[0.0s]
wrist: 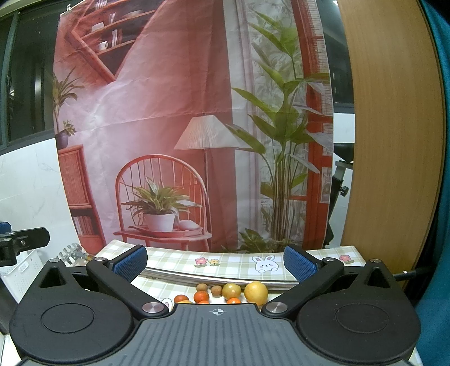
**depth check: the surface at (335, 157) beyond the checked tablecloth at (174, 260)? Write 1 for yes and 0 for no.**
1

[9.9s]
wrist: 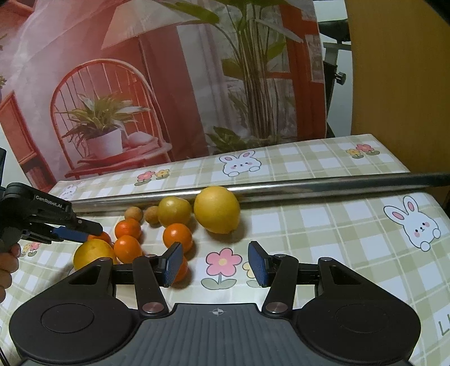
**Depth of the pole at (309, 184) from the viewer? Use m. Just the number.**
0.275

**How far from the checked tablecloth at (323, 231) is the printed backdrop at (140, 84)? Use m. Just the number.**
0.606

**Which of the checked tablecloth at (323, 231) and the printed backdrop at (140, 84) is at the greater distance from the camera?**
printed backdrop

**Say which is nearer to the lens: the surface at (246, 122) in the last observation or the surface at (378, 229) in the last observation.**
surface at (378, 229) in the last observation

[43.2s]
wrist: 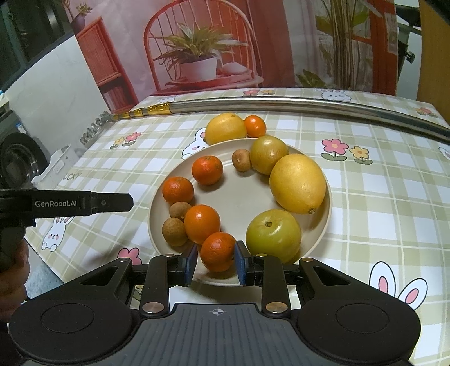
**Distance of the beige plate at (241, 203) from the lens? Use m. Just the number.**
0.248

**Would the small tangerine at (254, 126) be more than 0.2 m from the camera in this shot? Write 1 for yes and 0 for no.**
1

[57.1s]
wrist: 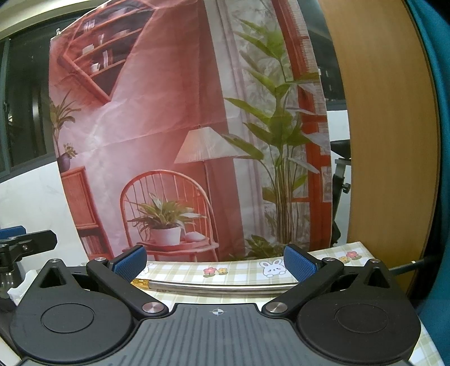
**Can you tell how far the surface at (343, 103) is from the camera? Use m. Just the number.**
1.137

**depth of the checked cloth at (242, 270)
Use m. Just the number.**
0.664

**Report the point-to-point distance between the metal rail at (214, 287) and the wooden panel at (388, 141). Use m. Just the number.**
0.678

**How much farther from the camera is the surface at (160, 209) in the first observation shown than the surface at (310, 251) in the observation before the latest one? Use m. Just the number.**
0.748

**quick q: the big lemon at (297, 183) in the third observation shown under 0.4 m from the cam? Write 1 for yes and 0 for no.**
1

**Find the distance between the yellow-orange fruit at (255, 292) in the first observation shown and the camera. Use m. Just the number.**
0.468

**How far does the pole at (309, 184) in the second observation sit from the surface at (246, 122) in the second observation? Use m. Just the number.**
0.408

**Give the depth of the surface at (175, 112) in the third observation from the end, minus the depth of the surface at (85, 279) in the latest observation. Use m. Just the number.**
0.534

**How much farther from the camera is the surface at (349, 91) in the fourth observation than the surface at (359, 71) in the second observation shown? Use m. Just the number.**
0.210

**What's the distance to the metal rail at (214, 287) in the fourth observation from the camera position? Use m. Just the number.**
0.569

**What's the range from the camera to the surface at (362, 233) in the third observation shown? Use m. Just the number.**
0.184

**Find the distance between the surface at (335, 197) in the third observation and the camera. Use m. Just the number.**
0.225

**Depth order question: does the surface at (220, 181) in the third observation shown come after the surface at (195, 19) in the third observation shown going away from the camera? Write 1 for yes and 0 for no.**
0

